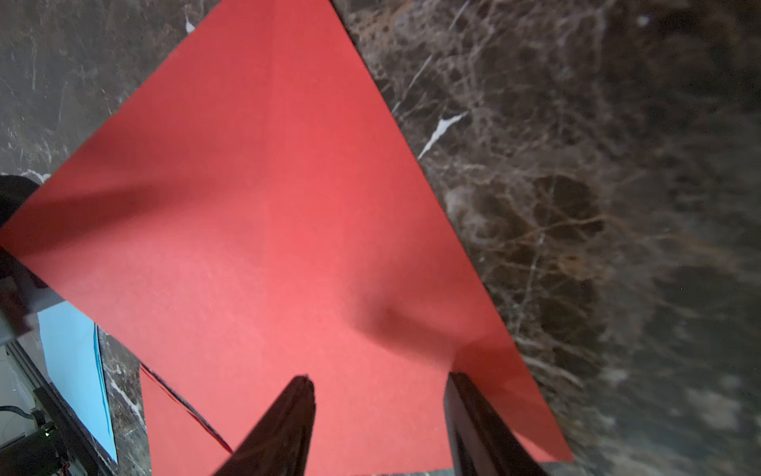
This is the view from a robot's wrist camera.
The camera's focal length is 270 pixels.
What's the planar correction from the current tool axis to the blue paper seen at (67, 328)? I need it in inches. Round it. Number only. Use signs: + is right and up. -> [-14, -5]
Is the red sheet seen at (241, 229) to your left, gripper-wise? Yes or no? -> yes
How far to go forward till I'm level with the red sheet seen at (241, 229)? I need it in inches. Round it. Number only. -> 2
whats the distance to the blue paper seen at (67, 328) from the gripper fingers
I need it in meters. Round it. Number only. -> 0.42
